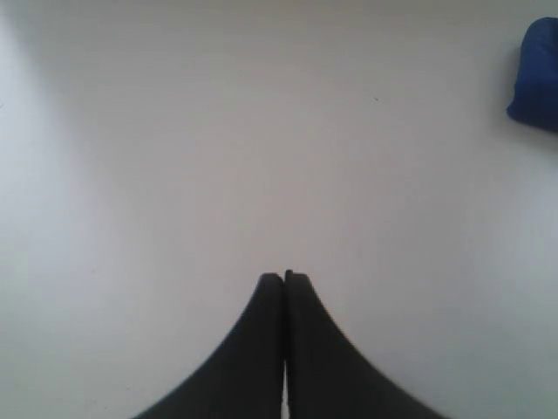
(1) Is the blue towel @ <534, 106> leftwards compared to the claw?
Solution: No.
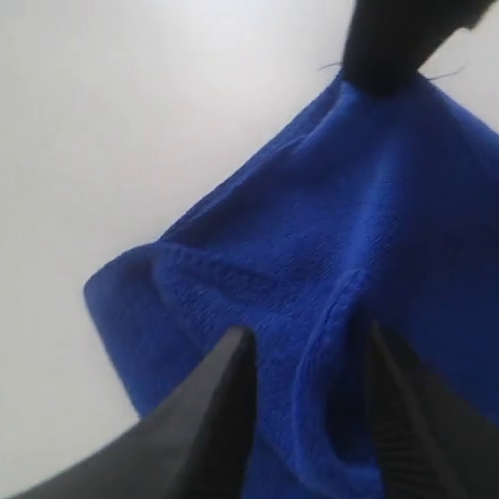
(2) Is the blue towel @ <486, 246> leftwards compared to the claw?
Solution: No.
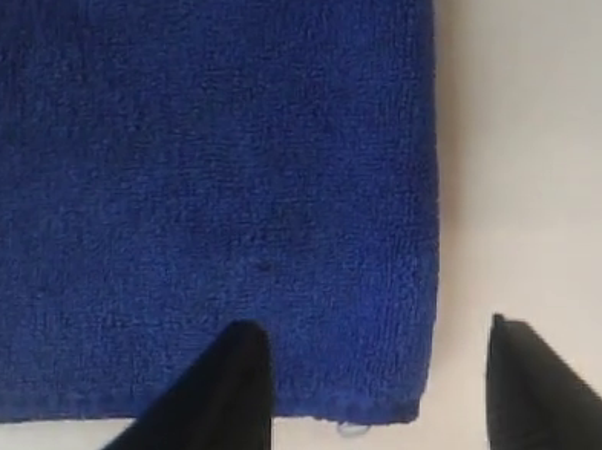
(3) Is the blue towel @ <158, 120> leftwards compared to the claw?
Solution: Yes.
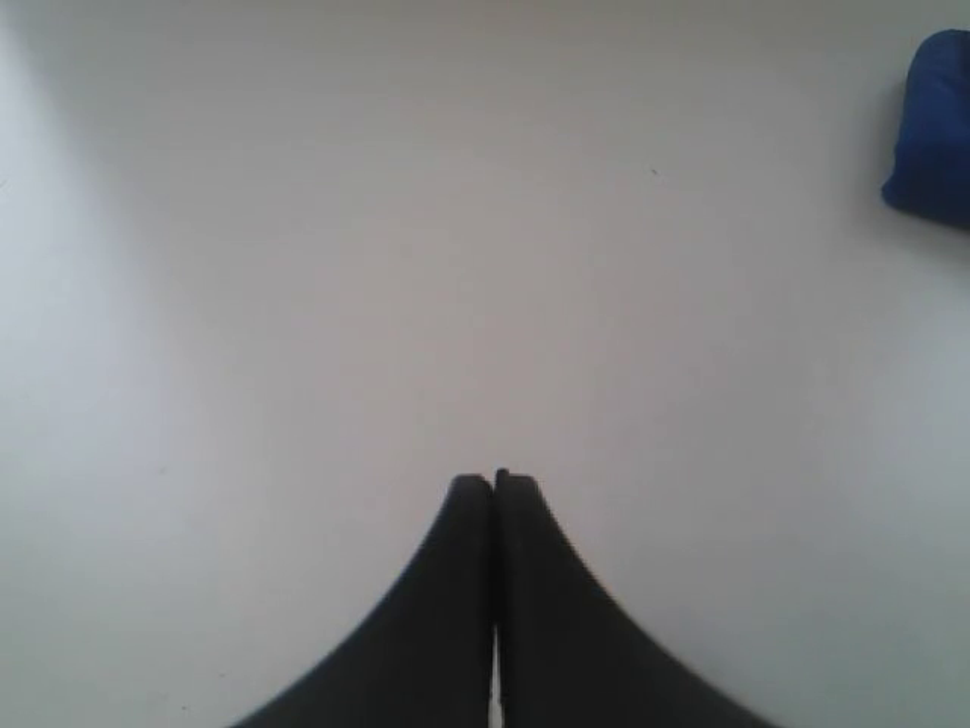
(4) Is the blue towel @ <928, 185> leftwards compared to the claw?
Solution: No.
